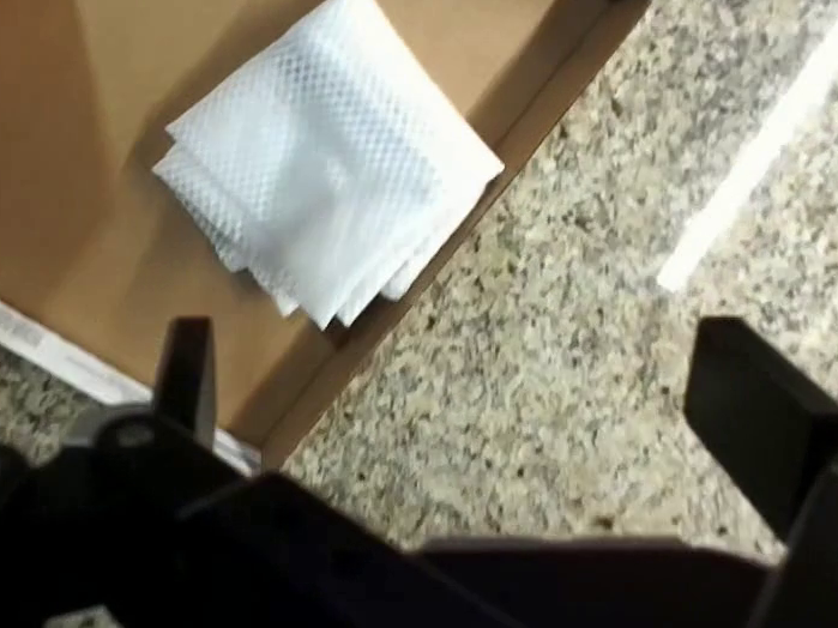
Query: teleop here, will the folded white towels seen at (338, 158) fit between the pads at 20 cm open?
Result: yes
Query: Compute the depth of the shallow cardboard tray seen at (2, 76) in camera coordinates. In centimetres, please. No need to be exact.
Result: 54 cm
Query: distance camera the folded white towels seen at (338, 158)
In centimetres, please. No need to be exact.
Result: 52 cm
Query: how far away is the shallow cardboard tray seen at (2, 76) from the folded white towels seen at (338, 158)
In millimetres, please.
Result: 213 mm
